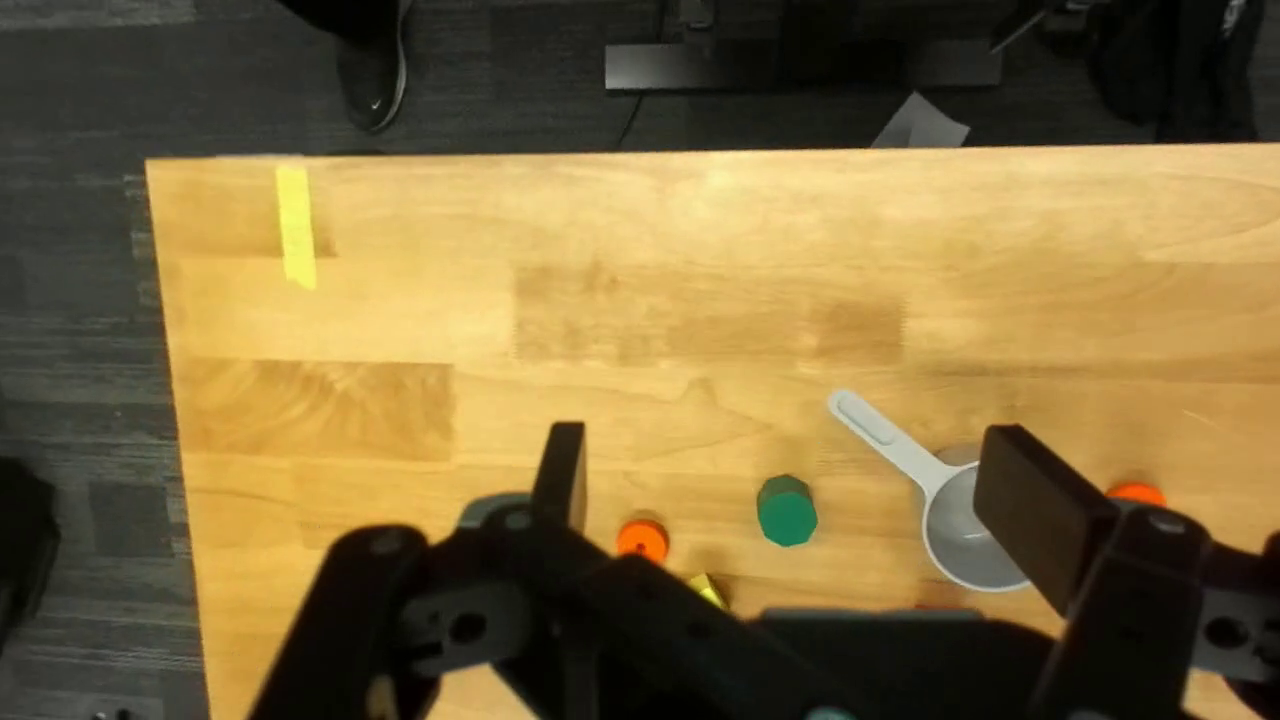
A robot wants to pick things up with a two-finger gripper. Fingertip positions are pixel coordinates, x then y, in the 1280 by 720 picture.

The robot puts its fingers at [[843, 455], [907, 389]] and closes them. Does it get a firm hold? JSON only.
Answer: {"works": true}

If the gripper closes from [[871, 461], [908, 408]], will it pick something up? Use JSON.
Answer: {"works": true}

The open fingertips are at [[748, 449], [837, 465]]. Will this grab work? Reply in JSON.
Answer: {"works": false, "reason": "slips"}

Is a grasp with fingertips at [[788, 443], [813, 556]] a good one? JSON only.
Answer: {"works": true}

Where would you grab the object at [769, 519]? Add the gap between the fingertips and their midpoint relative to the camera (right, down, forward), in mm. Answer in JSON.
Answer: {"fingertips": [[743, 508], [827, 497]], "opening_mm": 58, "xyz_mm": [99, 97, 511]}

